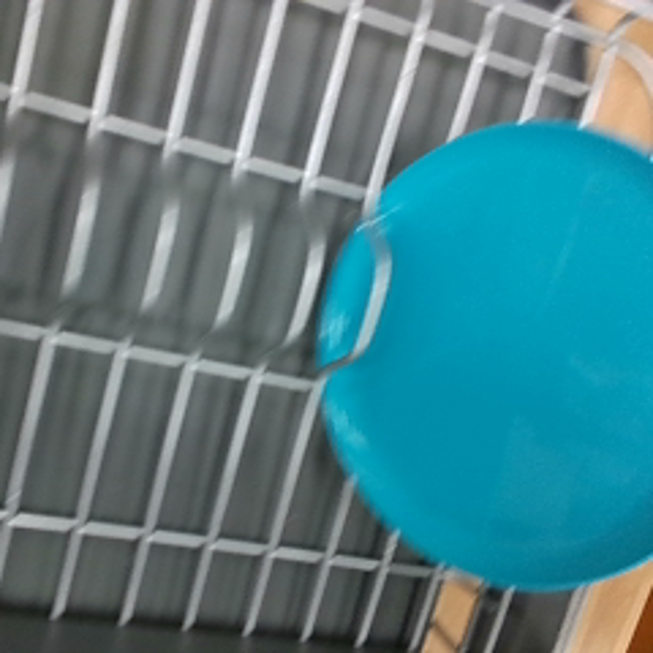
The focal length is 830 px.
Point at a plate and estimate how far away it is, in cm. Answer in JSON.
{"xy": [488, 420], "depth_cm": 33.5}
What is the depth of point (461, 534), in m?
0.33
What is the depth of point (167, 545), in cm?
39.1
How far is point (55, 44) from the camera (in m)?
0.34
